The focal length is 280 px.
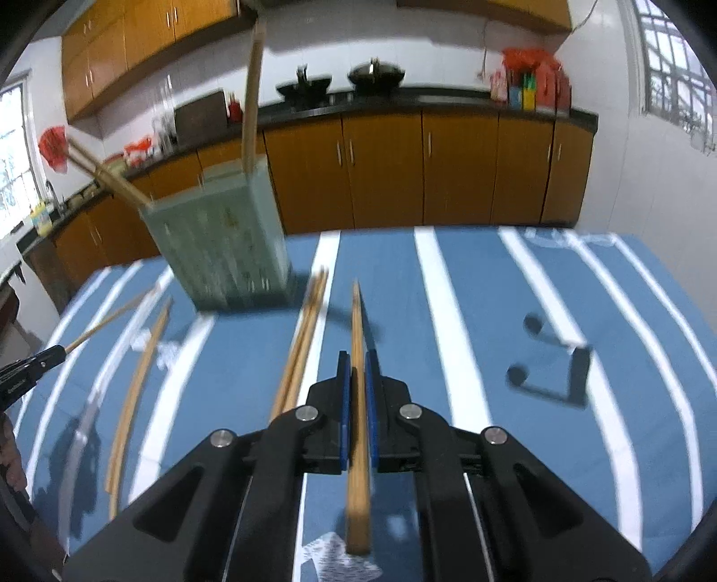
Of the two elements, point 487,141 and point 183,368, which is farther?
point 487,141

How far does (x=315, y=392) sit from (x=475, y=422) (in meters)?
0.140

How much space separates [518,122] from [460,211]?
626 mm

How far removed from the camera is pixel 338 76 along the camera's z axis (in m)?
1.333

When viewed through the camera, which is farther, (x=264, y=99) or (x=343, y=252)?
(x=264, y=99)

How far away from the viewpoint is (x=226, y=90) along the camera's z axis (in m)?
1.318

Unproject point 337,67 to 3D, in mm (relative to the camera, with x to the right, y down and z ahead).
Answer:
(-124, -1401, 1289)

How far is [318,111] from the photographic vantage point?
1.054 m

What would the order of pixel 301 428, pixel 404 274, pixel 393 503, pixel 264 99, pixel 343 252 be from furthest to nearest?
1. pixel 264 99
2. pixel 343 252
3. pixel 404 274
4. pixel 393 503
5. pixel 301 428

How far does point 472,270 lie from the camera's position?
0.301m

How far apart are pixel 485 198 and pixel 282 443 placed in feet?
5.219

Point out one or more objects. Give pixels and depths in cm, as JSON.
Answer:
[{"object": "holder", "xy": [224, 250], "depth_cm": 23.6}, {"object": "single loose chopstick", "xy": [139, 376], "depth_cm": 21.5}]

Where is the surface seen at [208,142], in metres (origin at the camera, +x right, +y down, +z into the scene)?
(-0.748, -0.749, 1.082)

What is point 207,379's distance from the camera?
0.219 metres

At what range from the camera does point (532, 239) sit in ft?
1.124

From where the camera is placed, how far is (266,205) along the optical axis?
0.229 meters

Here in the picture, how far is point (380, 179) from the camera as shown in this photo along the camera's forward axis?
129.2 centimetres

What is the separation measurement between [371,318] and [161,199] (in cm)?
161.4
